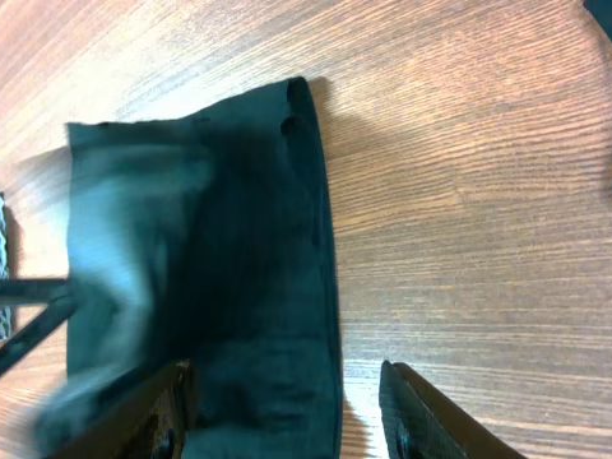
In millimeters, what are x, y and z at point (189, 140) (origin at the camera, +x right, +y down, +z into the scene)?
(-92, -70, 321)

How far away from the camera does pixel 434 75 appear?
0.801ft

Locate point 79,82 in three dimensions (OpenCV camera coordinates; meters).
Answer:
(-0.243, -0.158, 0.430)

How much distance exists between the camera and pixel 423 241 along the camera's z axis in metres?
0.25

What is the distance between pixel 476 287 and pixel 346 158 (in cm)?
11.2

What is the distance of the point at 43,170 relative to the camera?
477mm

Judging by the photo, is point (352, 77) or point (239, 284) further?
point (239, 284)

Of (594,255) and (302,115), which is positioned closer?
(594,255)

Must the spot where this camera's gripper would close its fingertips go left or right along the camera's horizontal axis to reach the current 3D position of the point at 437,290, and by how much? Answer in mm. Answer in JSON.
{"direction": "right", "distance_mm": 82}

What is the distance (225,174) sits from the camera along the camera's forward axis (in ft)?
1.03

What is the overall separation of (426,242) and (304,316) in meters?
0.10

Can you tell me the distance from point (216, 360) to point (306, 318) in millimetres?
90

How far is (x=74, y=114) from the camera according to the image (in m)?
0.44

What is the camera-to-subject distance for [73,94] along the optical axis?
1.437ft

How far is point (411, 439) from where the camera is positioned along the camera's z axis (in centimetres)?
8.0

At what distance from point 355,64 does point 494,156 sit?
0.10 metres

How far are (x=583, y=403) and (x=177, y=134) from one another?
0.31m

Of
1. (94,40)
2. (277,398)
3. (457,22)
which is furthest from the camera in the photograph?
(94,40)

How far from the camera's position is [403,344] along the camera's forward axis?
0.26 m

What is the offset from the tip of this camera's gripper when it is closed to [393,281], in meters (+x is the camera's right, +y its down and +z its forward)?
(0.059, -0.002, 0.168)

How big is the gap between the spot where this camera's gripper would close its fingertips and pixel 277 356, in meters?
0.22

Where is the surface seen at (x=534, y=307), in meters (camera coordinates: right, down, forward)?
(0.121, 0.042, 0.223)

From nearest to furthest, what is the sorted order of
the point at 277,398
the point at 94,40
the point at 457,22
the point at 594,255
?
1. the point at 594,255
2. the point at 457,22
3. the point at 277,398
4. the point at 94,40

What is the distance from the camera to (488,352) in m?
0.24

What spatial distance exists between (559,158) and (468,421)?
0.19m

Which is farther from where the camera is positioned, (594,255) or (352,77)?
(352,77)

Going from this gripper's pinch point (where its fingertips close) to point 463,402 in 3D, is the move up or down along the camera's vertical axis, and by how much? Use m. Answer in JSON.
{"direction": "down", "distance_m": 0.066}
